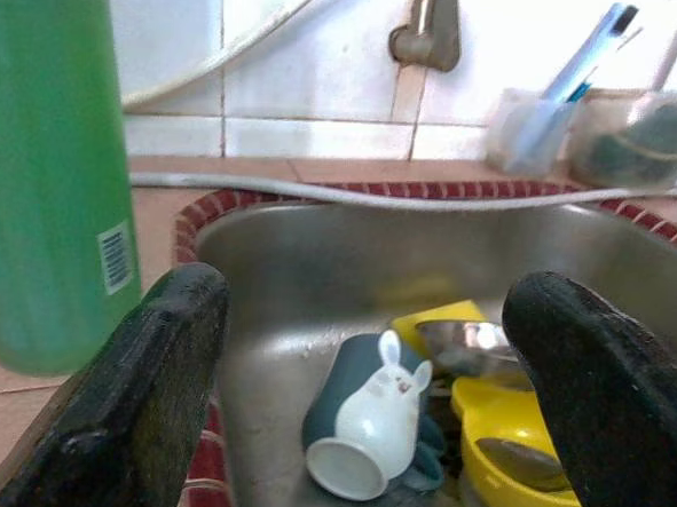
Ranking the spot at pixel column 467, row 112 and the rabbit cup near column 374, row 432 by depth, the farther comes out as the spot at pixel column 467, row 112.
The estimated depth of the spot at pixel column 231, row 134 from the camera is 0.403 m.
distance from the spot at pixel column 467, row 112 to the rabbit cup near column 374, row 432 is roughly 0.334 m
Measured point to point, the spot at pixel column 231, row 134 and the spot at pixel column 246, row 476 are 0.273 m apart.
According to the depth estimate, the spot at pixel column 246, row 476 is 0.301 m from the camera.
